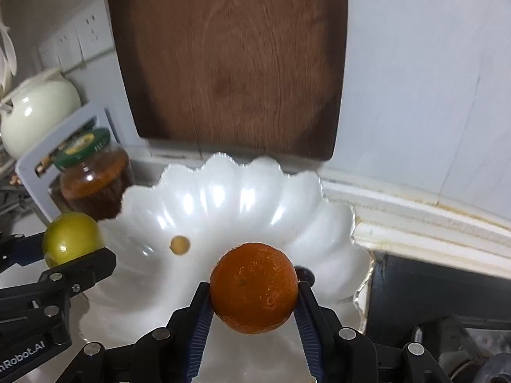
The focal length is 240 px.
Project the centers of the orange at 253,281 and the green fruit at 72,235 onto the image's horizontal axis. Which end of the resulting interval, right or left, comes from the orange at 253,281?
right
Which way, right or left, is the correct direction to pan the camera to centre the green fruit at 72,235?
left
